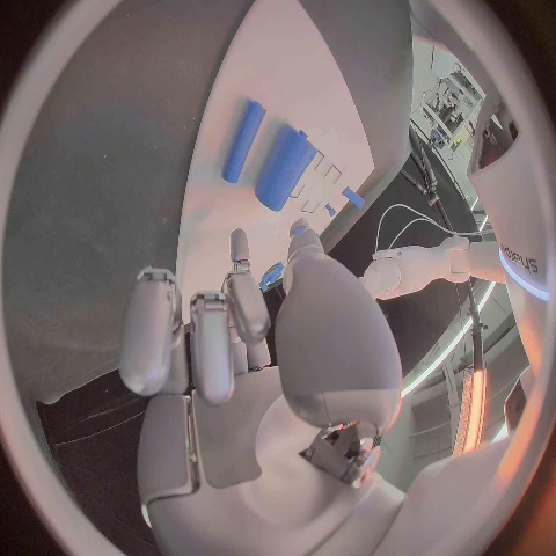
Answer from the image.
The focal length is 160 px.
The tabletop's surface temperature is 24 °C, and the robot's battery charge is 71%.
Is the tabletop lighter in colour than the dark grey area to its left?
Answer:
Yes, it is.
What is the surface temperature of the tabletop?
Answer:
24 °C
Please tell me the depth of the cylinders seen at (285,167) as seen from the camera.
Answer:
116 mm
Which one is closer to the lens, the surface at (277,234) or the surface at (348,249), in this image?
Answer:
the surface at (277,234)
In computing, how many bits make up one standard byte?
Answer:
Eight bits
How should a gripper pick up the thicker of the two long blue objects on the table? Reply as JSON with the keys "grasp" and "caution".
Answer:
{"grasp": "close the fingers across its rounded sides near the middle", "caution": "keep it from rolling away"}
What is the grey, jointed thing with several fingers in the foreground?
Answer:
It is a robot hand.
